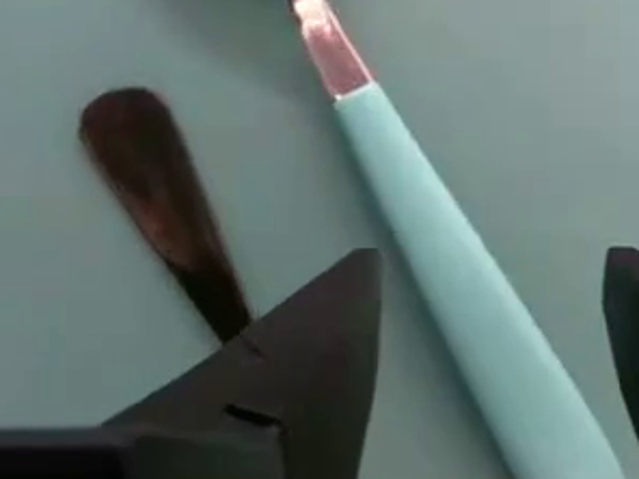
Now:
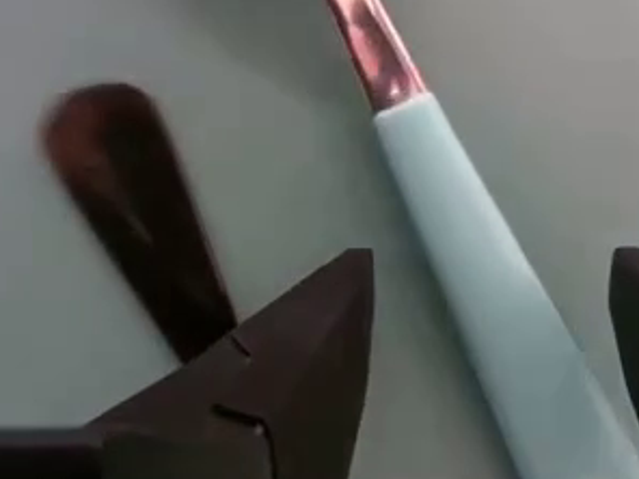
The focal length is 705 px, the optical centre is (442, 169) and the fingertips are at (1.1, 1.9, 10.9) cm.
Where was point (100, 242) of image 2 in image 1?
[134, 228]
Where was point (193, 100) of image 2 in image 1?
[197, 102]
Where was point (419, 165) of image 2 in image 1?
[372, 138]
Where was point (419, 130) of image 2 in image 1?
[372, 114]
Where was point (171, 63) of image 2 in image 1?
[174, 73]
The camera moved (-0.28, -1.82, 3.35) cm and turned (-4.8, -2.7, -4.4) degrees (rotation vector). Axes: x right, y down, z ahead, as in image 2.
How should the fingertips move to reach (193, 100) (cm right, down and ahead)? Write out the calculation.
Match in image 1: (197, 102)
Lens distortion: small
With the camera's turn undone = (197, 102) rotated by (4.8, 2.7, 4.4) degrees = (239, 26)
Shift in y = 26 − 100 = -74 px
Pixels from centre = 26 − 169 = -143 px
Depth = (focal length × move down − pixels from centre × move ahead) ÷ shift = (705 × (-1.82) − (-143) × 3.35) ÷ (-74) = (-1283.1 − (-479.05)) ÷ (-74) = -804.05 ÷ (-74) = 10.9 cm
Right of the camera = (x − centre x) × depth ÷ focal length = (193 − 442) × 10.9 ÷ 705 = -3.8 cm
Down from the camera = (y − centre y) × depth ÷ focal length = (100 − 169) × 10.9 ÷ 705 = -1.1 cm
From the fingertips = (right, down, depth) − fingertips = (-3.8, -1.1, 10.9) − (1.1, 1.9, 10.9) = (-4.9, -3.0, 0.0) cm
Between the fingers? no
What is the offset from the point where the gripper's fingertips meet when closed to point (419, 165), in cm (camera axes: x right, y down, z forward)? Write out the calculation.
Match in image 1: (372, 138)
Lens distortion: small
With the camera's turn undone = (372, 138) rotated by (4.8, 2.7, 4.4) degrees = (410, 75)
Shift in y = 75 − 165 = -90 px
Pixels from centre = 75 − 169 = -94 px
Depth = (focal length × move down − pixels from centre × move ahead) ÷ shift = (705 × (-1.82) − (-94) × 3.35) ÷ (-90) = (-1283.1 − (-314.9)) ÷ (-90) = -968.2 ÷ (-90) = 10.8 cm
Right of the camera = (x − centre x) × depth ÷ focal length = (419 − 442) × 10.8 ÷ 705 = -0.4 cm
Down from the camera = (y − centre y) × depth ÷ focal length = (165 − 169) × 10.8 ÷ 705 = -0.1 cm
From the fingertips = (right, down, depth) − fingertips = (-0.4, -0.1, 10.8) − (1.1, 1.9, 10.9) = (-1.5, -2.0, -0.1) cm
Between the fingers? no
